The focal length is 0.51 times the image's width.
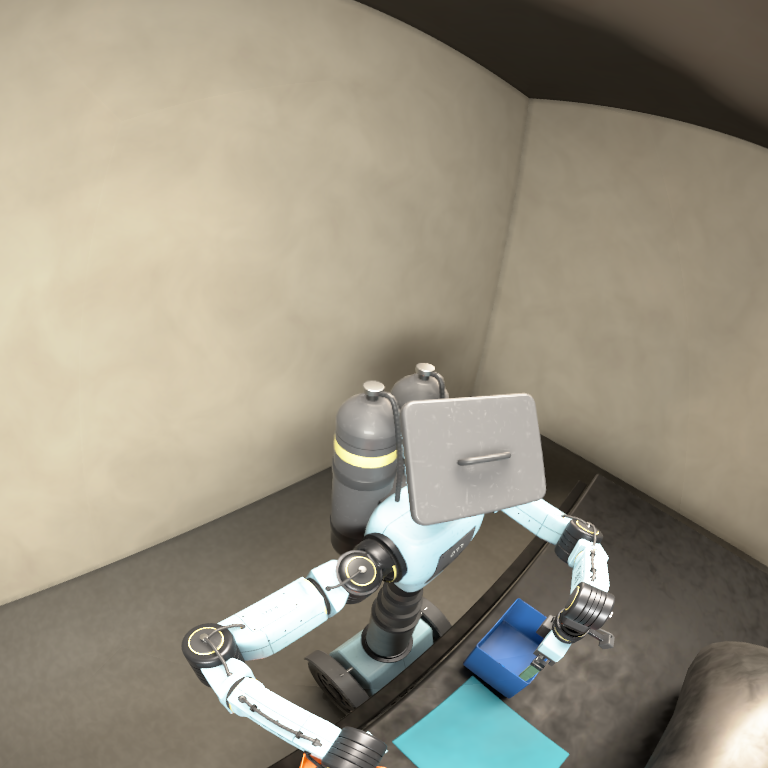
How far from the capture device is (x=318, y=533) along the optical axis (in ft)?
6.902

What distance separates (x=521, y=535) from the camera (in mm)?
2225

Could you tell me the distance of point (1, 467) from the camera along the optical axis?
103.8cm

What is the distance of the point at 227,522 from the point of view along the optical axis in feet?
6.755

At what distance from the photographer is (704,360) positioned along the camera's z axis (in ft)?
6.840

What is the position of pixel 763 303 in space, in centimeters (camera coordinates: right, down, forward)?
(251.3, -53.3, 165.6)

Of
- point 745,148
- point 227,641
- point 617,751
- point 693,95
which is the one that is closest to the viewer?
point 227,641

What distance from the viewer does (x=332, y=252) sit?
1.887 metres

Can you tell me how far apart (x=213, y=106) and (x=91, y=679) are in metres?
2.497

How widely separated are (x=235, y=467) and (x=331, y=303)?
105.0cm

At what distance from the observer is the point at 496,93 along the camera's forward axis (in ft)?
7.026

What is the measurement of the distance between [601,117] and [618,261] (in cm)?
112.1

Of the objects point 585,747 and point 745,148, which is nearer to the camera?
point 585,747

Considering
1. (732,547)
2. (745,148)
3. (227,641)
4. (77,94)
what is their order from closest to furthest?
1. (227,641)
2. (77,94)
3. (745,148)
4. (732,547)

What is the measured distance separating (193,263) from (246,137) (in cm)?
56.9

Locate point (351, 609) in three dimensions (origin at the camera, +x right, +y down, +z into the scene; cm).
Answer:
(-16.1, 111.4, 169.5)

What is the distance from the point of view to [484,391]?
3.618 metres

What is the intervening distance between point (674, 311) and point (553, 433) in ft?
4.880

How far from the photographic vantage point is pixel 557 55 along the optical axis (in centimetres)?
145.7

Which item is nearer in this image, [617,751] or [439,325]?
[617,751]

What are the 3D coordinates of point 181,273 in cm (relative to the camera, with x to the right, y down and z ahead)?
(-82.3, -44.9, 138.8)

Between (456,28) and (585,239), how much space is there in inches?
69.72

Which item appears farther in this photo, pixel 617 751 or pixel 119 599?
pixel 119 599
